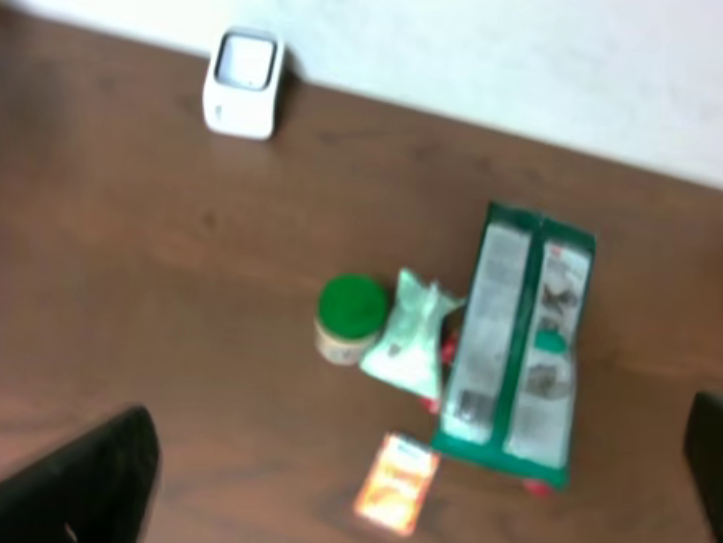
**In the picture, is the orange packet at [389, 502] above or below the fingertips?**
Below.

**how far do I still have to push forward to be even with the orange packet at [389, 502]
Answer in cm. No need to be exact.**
28 centimeters.

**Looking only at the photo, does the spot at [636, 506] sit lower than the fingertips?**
Yes.

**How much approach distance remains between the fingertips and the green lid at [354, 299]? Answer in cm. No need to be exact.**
37 centimeters.

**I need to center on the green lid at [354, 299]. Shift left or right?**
Left.

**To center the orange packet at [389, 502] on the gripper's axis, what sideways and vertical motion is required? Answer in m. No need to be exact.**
0.02 meters to the left; 0.35 meters down.

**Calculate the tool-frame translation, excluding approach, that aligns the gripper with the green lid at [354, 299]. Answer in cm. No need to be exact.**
6 centimeters to the left; 18 centimeters down.

